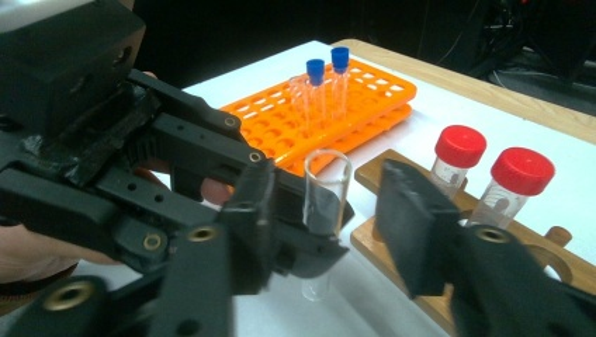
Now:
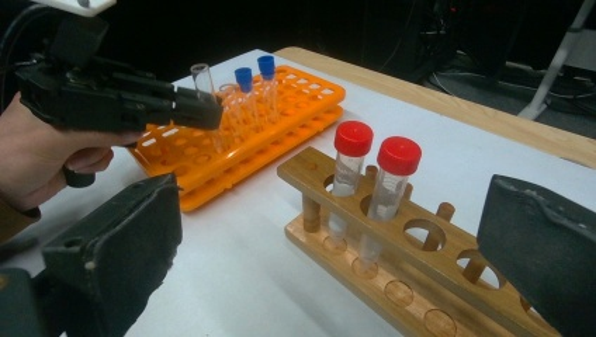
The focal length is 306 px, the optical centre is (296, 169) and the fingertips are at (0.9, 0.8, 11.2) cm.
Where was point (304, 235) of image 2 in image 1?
[372, 243]
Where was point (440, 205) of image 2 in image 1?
[551, 229]
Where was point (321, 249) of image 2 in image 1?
[389, 262]
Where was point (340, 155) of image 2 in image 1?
[440, 163]
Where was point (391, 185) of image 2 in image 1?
[493, 202]
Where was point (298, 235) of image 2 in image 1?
[366, 243]
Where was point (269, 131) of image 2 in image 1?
[334, 127]
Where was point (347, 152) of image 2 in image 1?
[451, 161]
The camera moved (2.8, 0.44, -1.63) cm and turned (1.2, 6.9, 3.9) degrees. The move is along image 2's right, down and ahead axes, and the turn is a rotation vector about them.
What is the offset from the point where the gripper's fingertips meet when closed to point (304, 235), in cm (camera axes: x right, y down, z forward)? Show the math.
Match in image 1: (372, 243)
Lens distortion: small
Corrected for the turn = (372, 243) rotated by (-1.2, -6.9, -3.9) degrees = (339, 244)
Shift in x = 339 - 304 = 35 px
Pixels from centre = 339 - 296 = 43 px
Depth = (focal length * move right - pixels from centre * move ahead) / shift = (306 * 2.8 - 43 * (-1.63)) / 35 = (856.8 - (-70.09)) / 35 = 926.89 / 35 = 26.5 cm
Right of the camera = (x - centre x) * depth / focal length = (304 - 296) * 26.5 / 306 = 0.7 cm
Down from the camera = (y - centre y) * depth / focal length = (235 - 169) * 26.5 / 306 = 5.7 cm
Offset = (right, down, depth) - fingertips = (0.7, 5.7, 26.5) - (0.9, 0.8, 11.2) = (-0.2, 4.9, 15.3) cm
Would the fingertips close on that exact spot? no
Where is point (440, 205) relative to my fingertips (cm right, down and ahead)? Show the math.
Match in image 1: (551, 229)
Lens distortion: small
Corrected for the turn = (551, 229) rotated by (-1.2, -6.9, -3.9) degrees = (498, 215)
Shift in x = 498 - 440 = 58 px
Pixels from centre = 498 - 296 = 202 px
Depth = (focal length * move right - pixels from centre * move ahead) / shift = (306 * 2.8 - 202 * (-1.63)) / 58 = (856.8 - (-329.26)) / 58 = 1186.06 / 58 = 20.4 cm
Right of the camera = (x - centre x) * depth / focal length = (440 - 296) * 20.4 / 306 = 9.6 cm
Down from the camera = (y - centre y) * depth / focal length = (205 - 169) * 20.4 / 306 = 2.4 cm
Offset = (right, down, depth) - fingertips = (9.6, 2.4, 20.4) - (0.9, 0.8, 11.2) = (8.7, 1.6, 9.2) cm
Would the fingertips close on that exact spot? no
